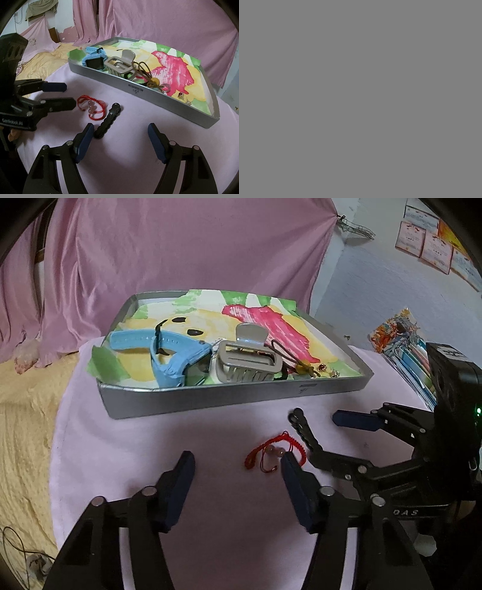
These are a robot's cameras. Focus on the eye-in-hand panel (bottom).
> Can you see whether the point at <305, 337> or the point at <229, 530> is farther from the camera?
point at <305, 337>
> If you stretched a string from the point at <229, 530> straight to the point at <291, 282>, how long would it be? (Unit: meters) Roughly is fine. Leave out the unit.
1.21
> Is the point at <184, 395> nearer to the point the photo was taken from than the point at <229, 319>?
yep
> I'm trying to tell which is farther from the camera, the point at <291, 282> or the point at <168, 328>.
point at <291, 282>
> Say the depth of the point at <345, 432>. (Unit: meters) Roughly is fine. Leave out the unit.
0.18
